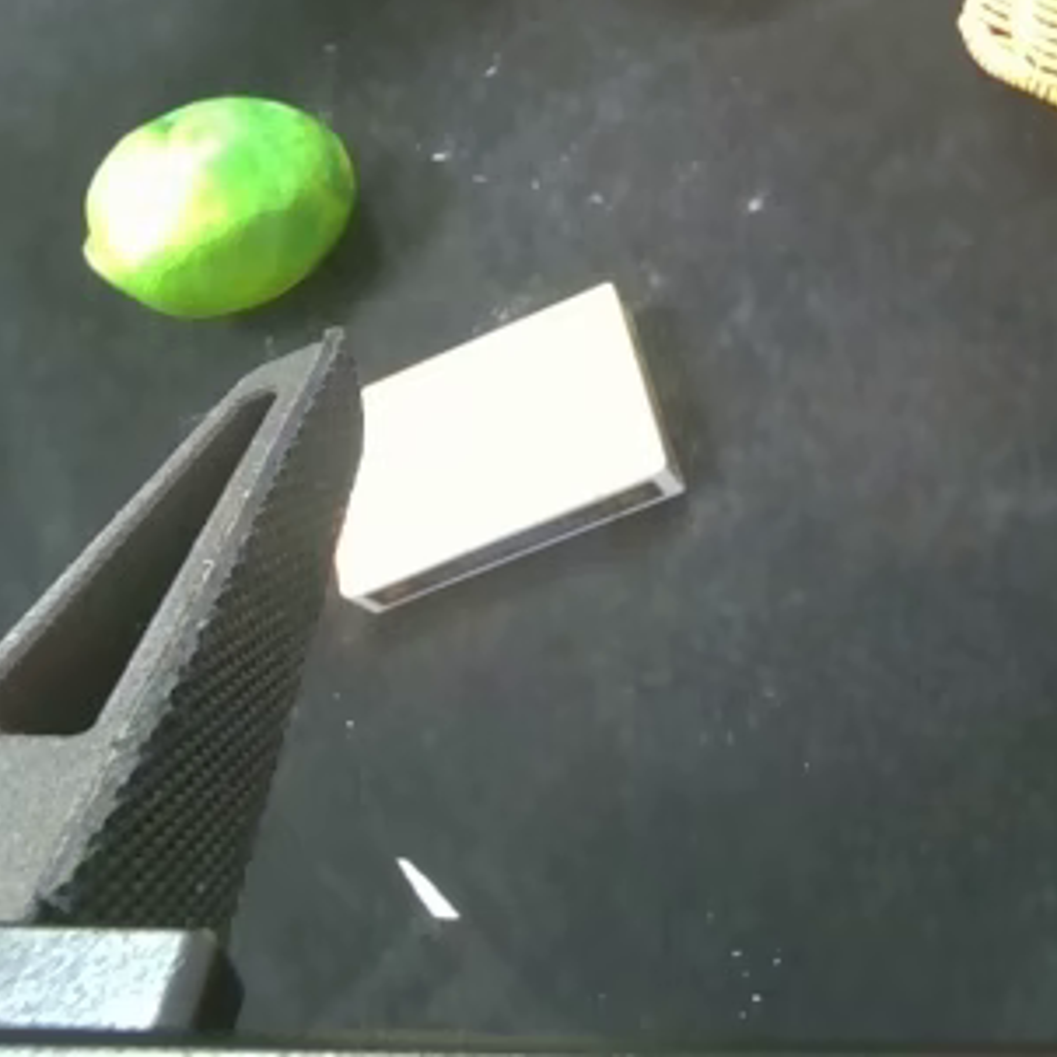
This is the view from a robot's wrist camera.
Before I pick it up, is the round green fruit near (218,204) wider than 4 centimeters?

yep

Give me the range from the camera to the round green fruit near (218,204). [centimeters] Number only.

33.7

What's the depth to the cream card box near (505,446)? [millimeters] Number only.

312

